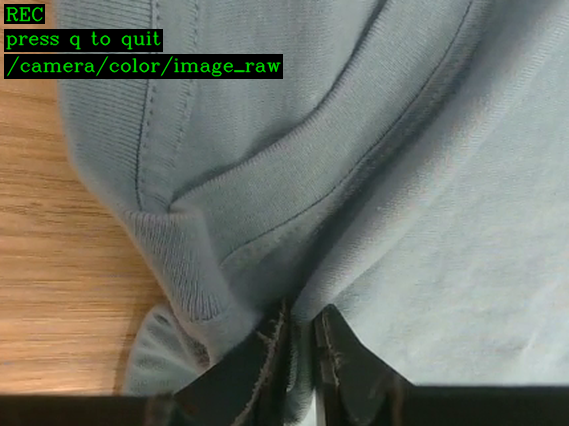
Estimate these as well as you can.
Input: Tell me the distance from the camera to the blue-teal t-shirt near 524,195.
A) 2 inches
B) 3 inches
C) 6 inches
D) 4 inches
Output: C
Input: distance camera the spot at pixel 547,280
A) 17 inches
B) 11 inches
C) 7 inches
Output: C
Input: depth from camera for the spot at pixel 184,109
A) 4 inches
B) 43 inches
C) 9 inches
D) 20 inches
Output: A
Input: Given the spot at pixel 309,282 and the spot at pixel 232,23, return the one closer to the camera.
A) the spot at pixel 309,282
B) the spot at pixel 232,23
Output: B
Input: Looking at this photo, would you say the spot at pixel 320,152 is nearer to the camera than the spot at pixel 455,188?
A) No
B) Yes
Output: B
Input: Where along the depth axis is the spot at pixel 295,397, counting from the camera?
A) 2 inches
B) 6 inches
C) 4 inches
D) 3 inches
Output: B
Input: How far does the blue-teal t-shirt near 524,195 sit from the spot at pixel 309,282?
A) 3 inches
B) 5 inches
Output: A
